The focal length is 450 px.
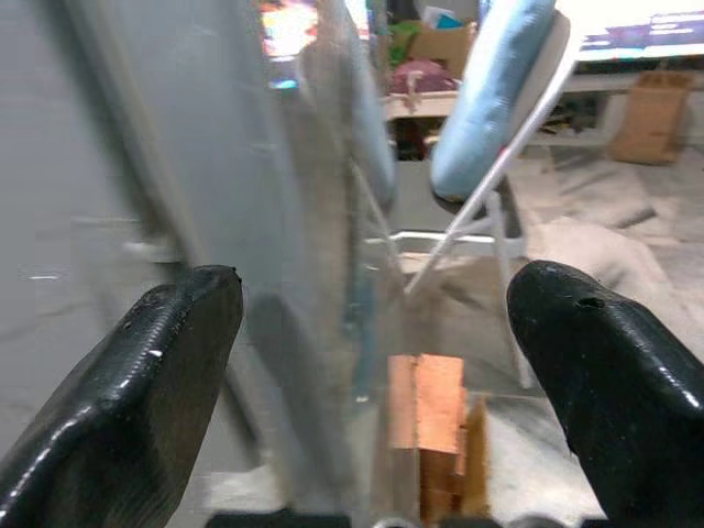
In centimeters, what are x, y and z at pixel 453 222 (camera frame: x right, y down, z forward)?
(20.1, -8.2, 89.6)

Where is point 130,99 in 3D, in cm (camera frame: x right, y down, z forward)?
(-4.8, -3.5, 9.6)

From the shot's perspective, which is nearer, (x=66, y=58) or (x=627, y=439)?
(x=627, y=439)

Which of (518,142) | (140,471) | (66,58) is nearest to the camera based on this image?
(140,471)

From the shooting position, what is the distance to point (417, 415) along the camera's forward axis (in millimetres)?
791

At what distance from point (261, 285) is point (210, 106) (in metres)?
0.046

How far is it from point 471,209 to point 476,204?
0.045 feet

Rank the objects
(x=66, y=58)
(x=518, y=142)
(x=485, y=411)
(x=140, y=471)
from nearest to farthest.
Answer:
1. (x=140, y=471)
2. (x=66, y=58)
3. (x=518, y=142)
4. (x=485, y=411)

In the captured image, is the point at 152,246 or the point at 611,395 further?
the point at 152,246

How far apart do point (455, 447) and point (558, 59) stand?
0.649 metres

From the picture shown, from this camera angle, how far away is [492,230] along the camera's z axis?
0.822 metres

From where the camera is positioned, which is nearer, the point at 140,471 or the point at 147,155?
the point at 140,471

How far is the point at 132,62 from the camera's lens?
94 millimetres

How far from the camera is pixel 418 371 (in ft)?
2.841

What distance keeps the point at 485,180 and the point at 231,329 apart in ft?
2.424

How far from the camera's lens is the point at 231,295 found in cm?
9.2

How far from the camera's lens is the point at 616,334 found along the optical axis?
0.066m

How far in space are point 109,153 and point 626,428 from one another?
11.2cm

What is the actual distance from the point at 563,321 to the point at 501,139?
811mm

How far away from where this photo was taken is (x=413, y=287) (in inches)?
35.74

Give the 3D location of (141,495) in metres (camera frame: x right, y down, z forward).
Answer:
(-0.029, 0.032, 0.062)

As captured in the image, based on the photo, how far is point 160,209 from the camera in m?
0.108

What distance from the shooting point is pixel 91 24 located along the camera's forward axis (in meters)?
0.090
